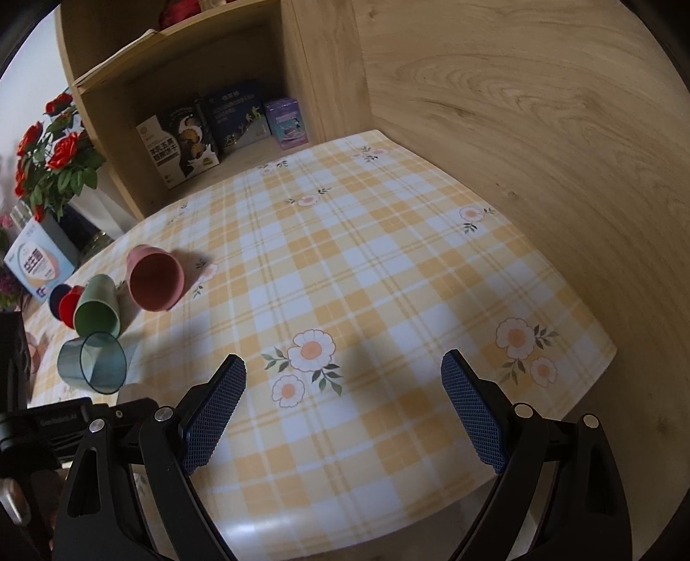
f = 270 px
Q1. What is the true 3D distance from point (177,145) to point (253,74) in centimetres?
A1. 31

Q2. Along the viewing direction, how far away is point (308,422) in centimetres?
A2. 17

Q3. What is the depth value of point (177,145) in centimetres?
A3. 54

